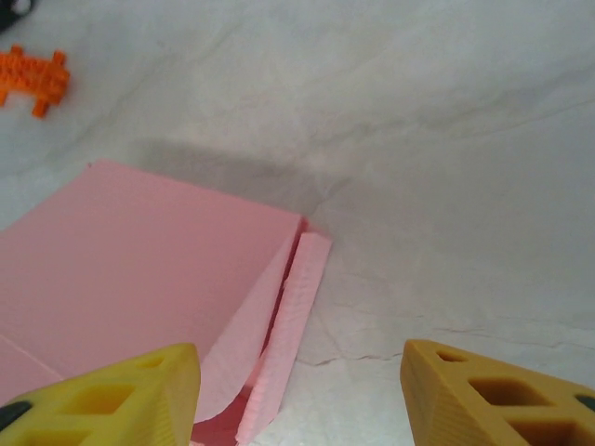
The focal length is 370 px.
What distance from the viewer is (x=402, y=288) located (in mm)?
186

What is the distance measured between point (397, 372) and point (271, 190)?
4.81 inches

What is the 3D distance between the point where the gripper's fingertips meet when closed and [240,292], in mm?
59

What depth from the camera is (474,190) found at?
181 mm

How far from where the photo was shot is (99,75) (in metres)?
0.299

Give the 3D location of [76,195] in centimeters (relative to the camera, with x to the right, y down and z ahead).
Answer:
(-11.9, -1.6, 20.0)

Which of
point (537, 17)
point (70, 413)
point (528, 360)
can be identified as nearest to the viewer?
point (70, 413)

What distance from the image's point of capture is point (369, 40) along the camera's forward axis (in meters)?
0.215

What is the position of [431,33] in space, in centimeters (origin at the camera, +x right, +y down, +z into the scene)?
(7.7, -10.6, 20.2)

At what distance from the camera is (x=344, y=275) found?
0.198m

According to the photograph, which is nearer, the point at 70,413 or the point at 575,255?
the point at 70,413

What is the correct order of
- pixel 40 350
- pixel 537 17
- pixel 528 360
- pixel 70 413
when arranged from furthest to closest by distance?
pixel 537 17 > pixel 528 360 > pixel 40 350 > pixel 70 413

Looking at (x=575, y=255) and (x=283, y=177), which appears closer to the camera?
(x=575, y=255)

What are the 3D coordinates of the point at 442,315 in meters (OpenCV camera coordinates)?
(0.073, 0.044, 0.177)

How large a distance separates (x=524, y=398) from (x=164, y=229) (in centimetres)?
15.3

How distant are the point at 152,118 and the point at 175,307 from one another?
17.4cm

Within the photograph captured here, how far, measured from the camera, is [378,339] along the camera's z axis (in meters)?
0.186

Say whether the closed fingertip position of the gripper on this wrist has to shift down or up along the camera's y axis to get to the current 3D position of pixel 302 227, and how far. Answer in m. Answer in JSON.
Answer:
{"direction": "up", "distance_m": 0.034}

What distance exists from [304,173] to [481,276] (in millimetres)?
109

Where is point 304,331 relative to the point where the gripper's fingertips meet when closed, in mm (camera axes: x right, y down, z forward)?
(5, 24, 108)

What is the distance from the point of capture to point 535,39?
18.2 cm

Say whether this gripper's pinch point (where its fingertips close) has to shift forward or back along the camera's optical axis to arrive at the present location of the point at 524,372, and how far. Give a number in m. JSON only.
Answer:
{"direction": "back", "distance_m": 0.022}

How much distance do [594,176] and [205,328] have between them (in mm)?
182

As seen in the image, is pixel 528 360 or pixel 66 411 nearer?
pixel 66 411

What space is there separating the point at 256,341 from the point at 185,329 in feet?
0.110

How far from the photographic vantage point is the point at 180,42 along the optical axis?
271 millimetres

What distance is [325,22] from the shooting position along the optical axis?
0.228 meters
